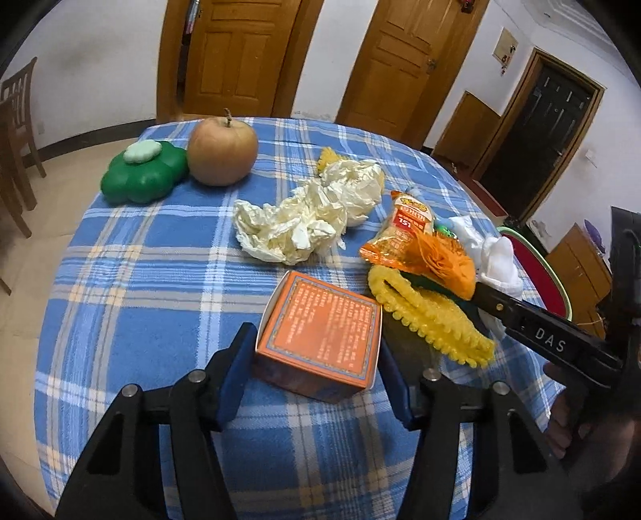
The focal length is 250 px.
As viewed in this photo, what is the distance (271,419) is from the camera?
0.347 ft

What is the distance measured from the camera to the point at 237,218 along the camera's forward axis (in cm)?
16.0

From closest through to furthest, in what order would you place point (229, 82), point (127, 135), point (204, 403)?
point (204, 403) < point (127, 135) < point (229, 82)

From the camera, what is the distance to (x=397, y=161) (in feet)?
1.163

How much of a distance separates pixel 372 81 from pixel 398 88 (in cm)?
27.4

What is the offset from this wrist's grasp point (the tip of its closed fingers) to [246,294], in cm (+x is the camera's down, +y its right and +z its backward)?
(-1.6, -4.4, -1.8)

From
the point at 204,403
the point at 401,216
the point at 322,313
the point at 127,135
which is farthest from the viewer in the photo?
the point at 127,135

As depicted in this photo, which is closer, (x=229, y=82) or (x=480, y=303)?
(x=480, y=303)

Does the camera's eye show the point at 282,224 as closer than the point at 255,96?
Yes

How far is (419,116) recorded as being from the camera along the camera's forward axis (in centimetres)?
191.6

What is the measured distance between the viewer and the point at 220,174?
18.7 centimetres

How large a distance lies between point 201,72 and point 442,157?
2.446 meters

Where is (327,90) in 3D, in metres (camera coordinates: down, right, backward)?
(-1.257, 0.069, -1.452)

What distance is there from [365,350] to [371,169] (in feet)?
0.502

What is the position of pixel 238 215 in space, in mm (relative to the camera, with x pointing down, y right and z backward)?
(-33, -53, -160)

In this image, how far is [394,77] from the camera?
1.614 meters

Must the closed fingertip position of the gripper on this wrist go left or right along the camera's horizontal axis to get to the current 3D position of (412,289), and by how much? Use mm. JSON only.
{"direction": "right", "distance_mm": 62}

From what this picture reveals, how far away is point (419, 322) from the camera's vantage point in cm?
12.9

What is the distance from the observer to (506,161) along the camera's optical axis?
203.3cm

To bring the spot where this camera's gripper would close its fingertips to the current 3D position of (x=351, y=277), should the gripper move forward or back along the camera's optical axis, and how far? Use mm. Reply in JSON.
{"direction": "forward", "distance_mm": 49}

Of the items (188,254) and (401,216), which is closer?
(188,254)

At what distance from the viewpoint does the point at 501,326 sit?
0.149 meters

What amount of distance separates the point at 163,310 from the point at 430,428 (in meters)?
0.144

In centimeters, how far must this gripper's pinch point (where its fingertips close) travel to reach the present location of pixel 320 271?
5.4

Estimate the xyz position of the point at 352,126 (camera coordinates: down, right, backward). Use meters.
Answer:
(-1.257, 0.320, -1.971)

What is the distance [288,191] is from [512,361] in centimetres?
27.6

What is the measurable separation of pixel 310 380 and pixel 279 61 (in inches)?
78.16
